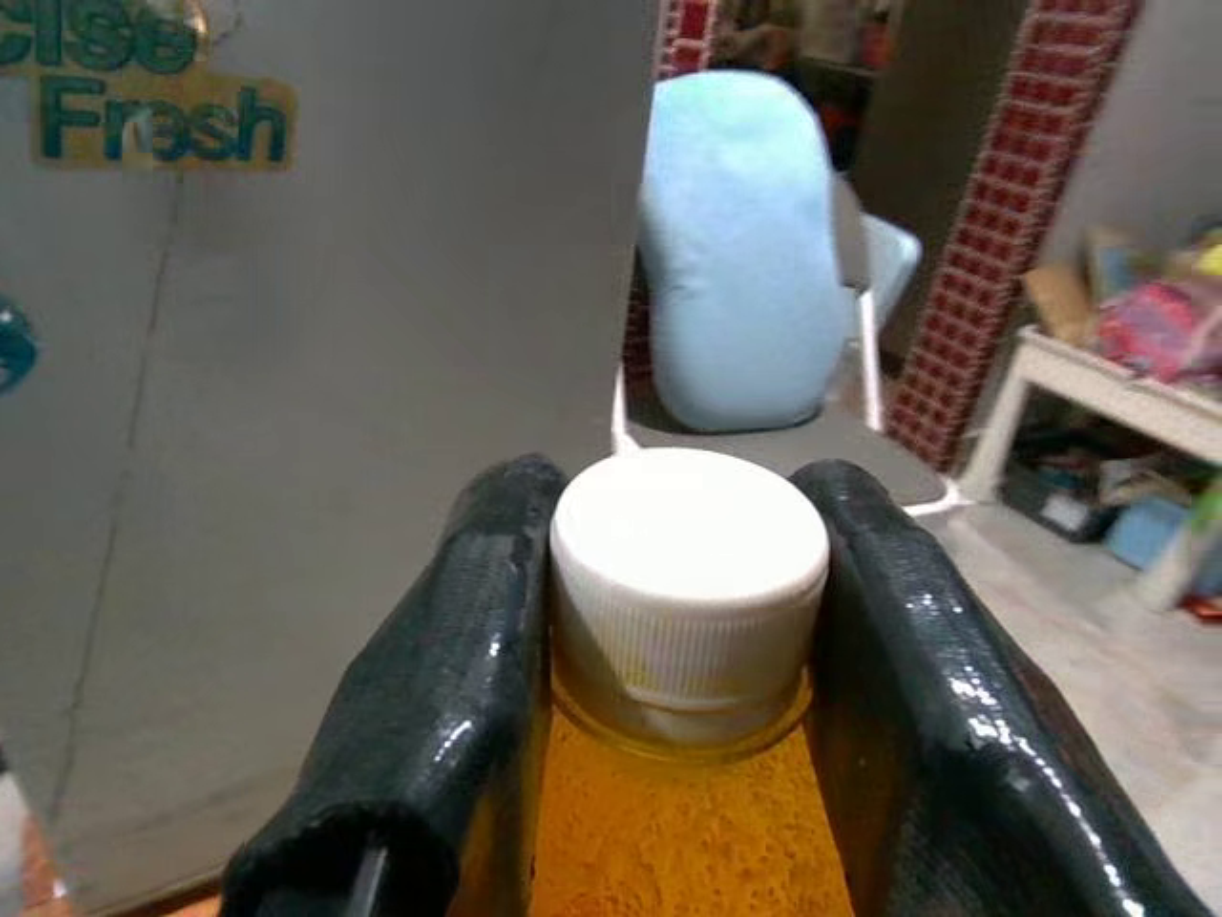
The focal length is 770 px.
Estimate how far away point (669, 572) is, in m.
0.069
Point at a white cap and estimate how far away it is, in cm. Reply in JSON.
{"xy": [690, 553], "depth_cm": 7.2}
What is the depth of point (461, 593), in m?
0.065
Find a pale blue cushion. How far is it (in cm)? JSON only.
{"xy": [753, 310], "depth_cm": 102.5}
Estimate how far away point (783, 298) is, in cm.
103.9
